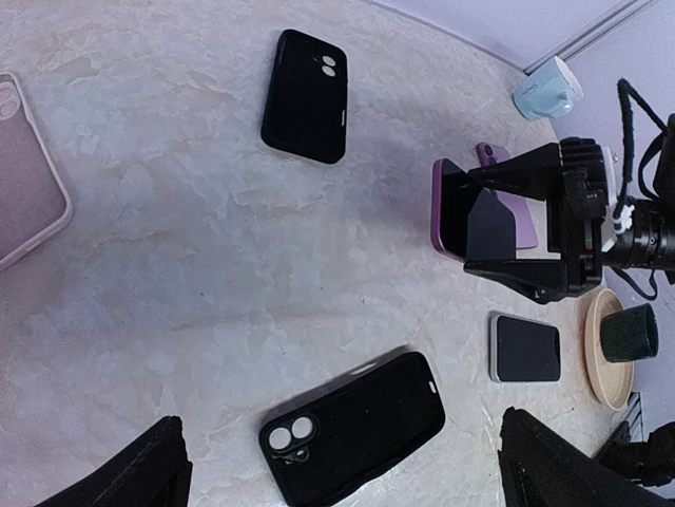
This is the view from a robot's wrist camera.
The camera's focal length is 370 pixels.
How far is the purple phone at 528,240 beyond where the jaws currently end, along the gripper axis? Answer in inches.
13.3 in more.
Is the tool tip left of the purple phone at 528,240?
yes
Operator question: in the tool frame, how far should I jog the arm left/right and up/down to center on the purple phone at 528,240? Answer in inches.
Move the gripper 9.7 in right and 3.5 in down.
